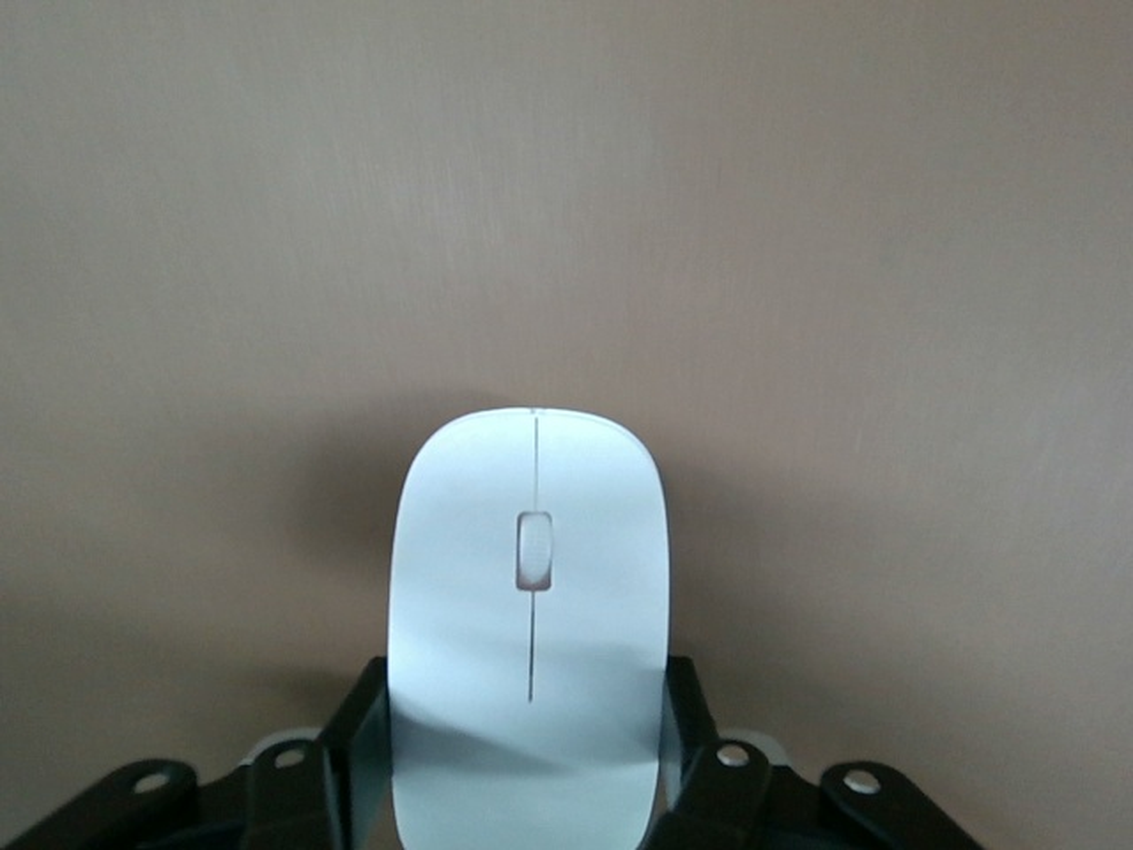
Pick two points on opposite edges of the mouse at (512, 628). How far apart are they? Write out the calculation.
True size ≈ 5.8 cm
Endpoints: (388, 628), (668, 628)
Apparent size = 668 − 388 = 280 px
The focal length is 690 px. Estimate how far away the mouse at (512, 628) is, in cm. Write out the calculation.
Distance from the camera = focal length × true size / apparent size = 690 × 5.8 / 280 = 14.3 cm
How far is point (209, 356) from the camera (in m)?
0.16
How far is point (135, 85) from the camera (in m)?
0.15
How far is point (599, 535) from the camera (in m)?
0.14
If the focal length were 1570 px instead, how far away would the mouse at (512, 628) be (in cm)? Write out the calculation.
Distance from the camera = focal length × true size / apparent size = 1570 × 5.8 / 280 = 32.5 cm
